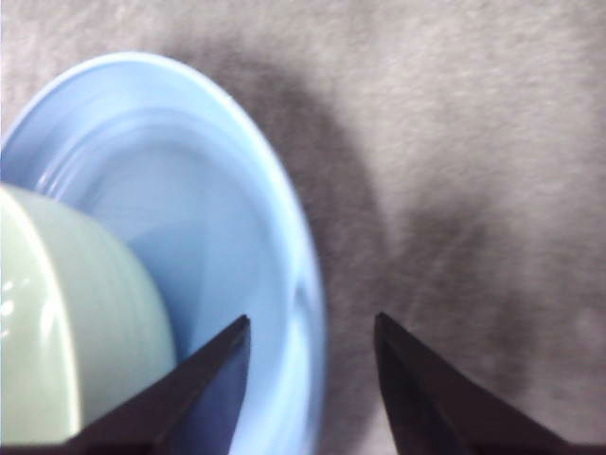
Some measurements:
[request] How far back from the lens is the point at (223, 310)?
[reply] about 153 millimeters
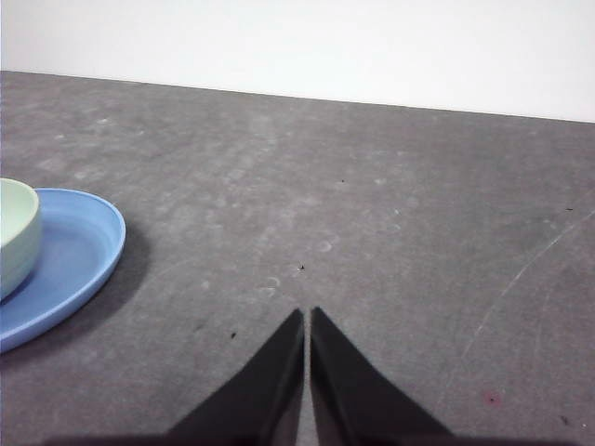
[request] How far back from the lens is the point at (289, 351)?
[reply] about 94 millimeters
